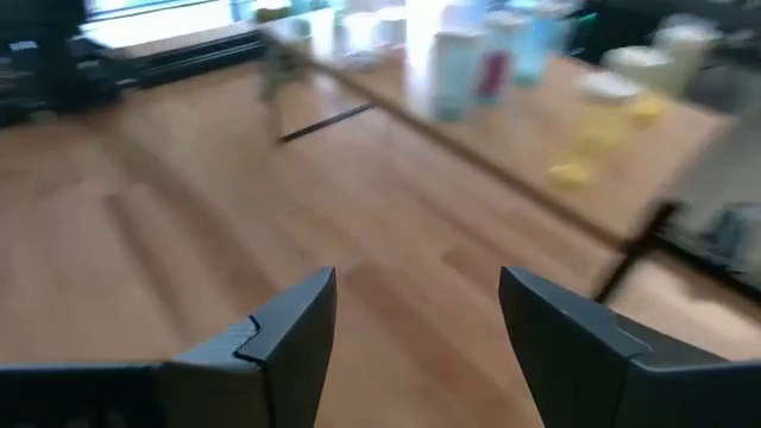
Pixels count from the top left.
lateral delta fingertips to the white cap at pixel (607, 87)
Close to 18.1 centimeters right.
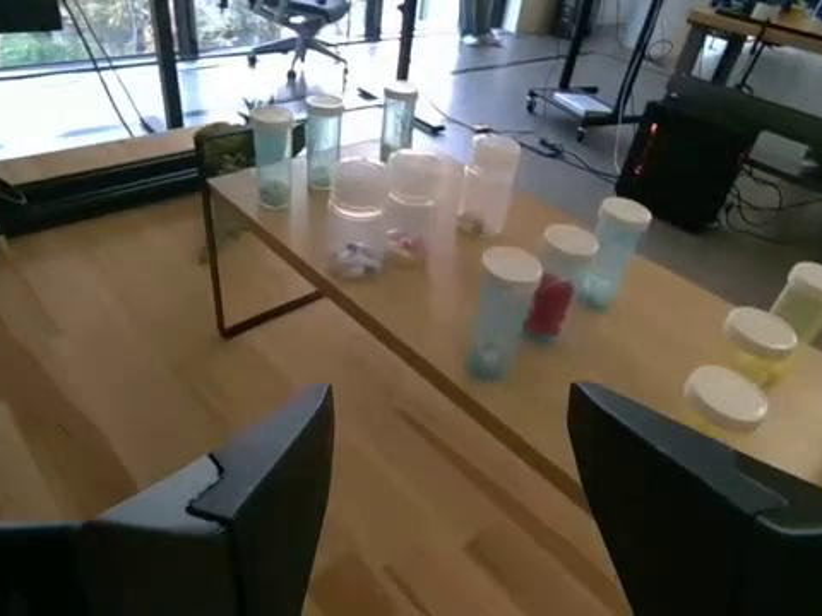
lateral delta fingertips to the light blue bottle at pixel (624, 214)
Close to 10.4 centimeters right.
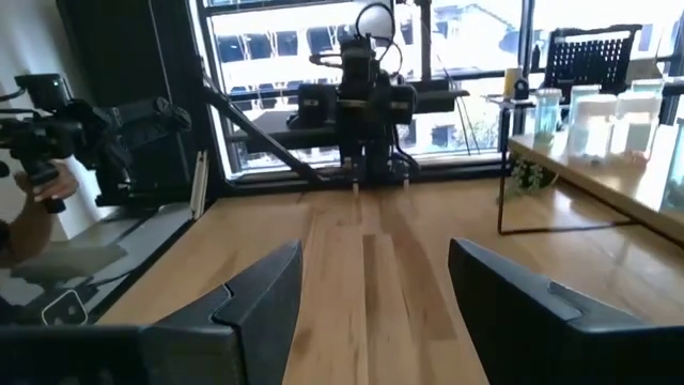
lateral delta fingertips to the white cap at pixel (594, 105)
Close to 20.9 centimeters right.
